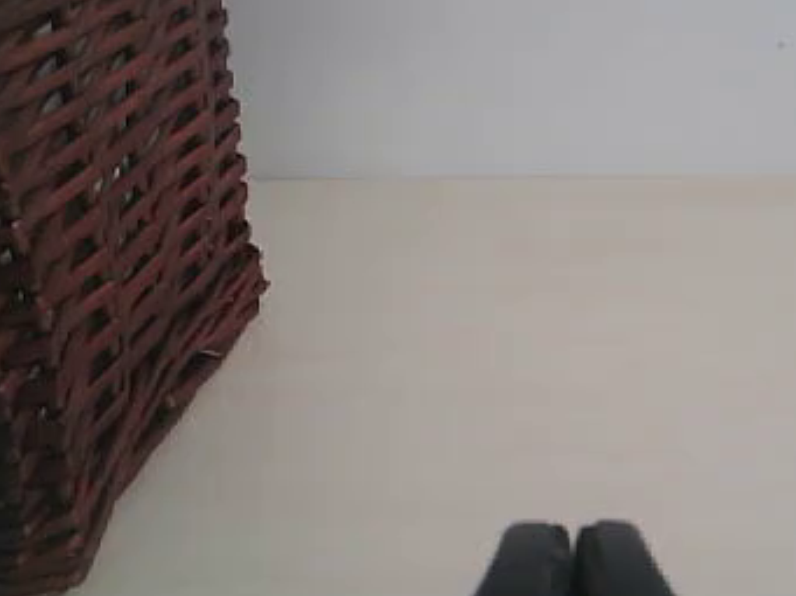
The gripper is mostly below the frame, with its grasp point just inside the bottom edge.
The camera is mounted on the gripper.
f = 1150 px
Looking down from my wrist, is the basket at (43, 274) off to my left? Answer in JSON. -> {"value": true}
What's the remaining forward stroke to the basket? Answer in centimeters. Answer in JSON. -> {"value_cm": 23.0}
